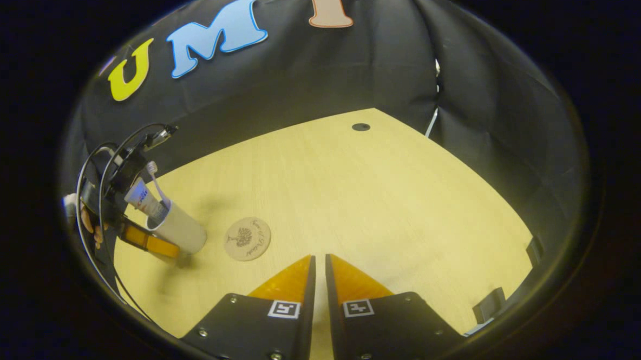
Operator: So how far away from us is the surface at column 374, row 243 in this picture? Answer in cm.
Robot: 22.3 cm.
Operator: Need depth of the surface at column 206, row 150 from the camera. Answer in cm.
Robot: 52.0 cm.
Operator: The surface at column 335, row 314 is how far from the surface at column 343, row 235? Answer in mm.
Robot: 181 mm.
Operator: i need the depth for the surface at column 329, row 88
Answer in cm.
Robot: 50.6 cm.
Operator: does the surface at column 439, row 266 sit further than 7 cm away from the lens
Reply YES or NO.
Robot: YES.
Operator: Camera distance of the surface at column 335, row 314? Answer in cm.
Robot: 6.3 cm.
